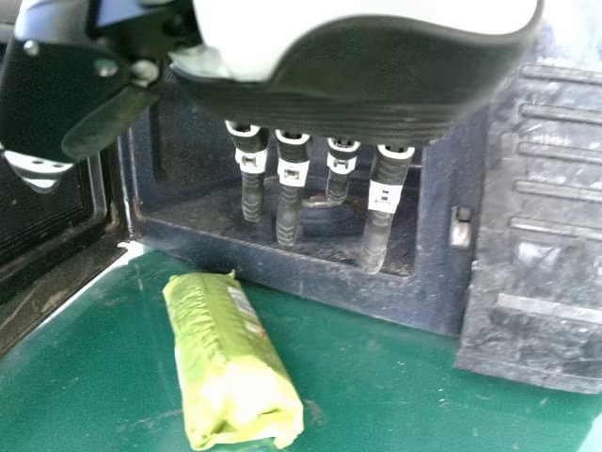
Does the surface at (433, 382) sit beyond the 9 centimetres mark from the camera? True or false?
true
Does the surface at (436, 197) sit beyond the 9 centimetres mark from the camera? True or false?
true
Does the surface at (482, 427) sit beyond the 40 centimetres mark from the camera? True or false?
false
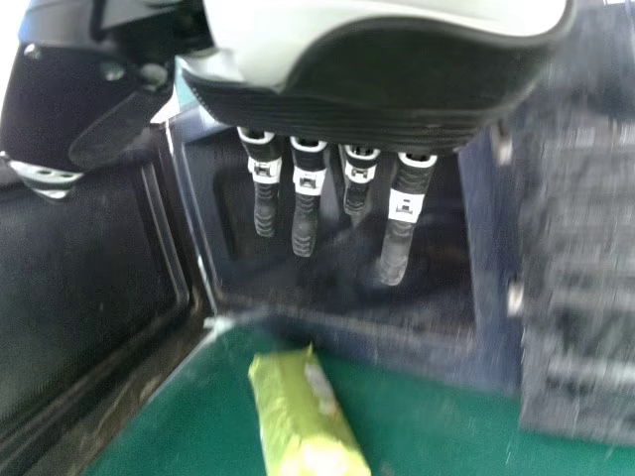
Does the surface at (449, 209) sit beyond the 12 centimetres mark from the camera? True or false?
true
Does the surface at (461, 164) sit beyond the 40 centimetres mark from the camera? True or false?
false
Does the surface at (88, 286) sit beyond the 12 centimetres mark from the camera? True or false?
true
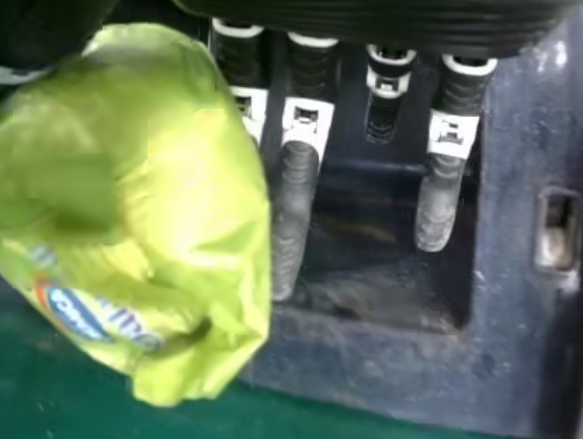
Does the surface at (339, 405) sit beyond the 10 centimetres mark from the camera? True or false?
true
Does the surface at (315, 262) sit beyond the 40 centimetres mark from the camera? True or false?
false
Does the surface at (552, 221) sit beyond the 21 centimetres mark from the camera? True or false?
false
